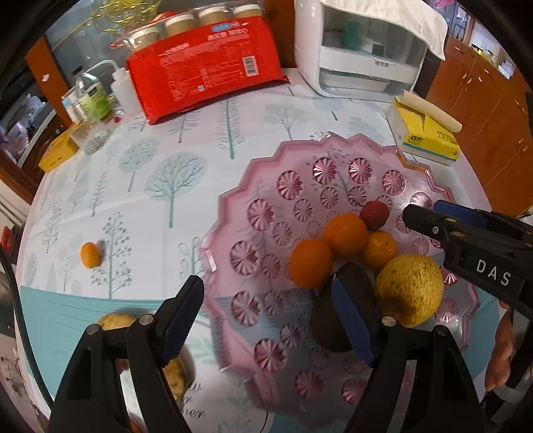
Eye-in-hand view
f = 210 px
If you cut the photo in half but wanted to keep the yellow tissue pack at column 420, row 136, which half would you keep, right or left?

right

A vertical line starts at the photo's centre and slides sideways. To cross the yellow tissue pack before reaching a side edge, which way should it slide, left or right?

right

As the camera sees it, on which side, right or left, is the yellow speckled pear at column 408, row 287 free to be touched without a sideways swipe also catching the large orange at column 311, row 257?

right

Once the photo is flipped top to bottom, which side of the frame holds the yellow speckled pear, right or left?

right

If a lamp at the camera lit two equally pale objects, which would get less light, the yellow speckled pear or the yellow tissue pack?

the yellow tissue pack

